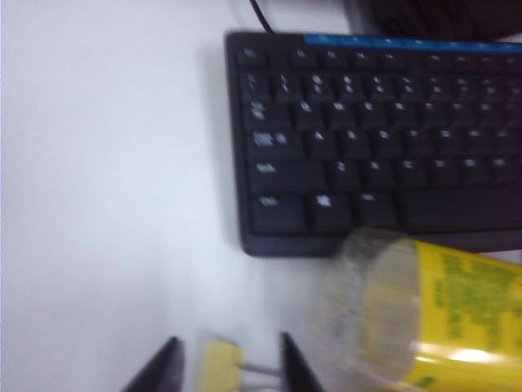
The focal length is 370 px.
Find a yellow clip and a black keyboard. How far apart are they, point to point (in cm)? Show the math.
Yellow clip: at (223, 357), depth ≈ 16.0 cm
Black keyboard: at (394, 134), depth ≈ 20.5 cm
Difference across the image ≈ 13.7 cm
Depth difference = 20.5 - 16.0 = 4.5 cm
Total distance = √(difference across the image² + depth difference²) = √(13.7² + 4.5²) = 14.4 cm
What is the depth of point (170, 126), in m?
0.225
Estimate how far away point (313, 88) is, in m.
0.210
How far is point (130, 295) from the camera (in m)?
0.171
